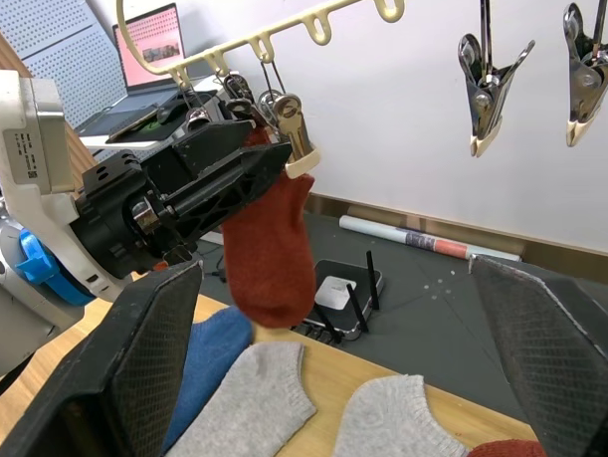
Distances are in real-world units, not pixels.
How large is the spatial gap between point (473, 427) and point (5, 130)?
12.60 inches

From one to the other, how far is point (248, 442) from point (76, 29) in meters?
1.691

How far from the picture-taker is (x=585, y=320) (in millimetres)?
65

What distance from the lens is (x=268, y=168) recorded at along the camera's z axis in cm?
19.5

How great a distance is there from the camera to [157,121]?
43.95 inches

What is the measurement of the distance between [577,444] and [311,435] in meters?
0.280

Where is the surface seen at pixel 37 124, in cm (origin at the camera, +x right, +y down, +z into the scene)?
(-9.9, -3.9, 14.3)

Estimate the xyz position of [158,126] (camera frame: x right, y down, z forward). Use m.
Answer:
(-0.408, -0.285, 1.089)

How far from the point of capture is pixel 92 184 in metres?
0.184

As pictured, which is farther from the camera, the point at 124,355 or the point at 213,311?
the point at 213,311

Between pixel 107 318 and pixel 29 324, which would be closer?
pixel 107 318

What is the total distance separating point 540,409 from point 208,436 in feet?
1.042

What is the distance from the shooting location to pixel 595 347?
0.200ft

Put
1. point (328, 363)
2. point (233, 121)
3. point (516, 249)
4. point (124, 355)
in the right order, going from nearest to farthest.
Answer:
point (124, 355) < point (233, 121) < point (328, 363) < point (516, 249)

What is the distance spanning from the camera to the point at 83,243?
0.575ft

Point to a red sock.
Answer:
(271, 253)

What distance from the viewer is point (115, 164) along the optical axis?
0.637ft

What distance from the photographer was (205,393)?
35.8 cm
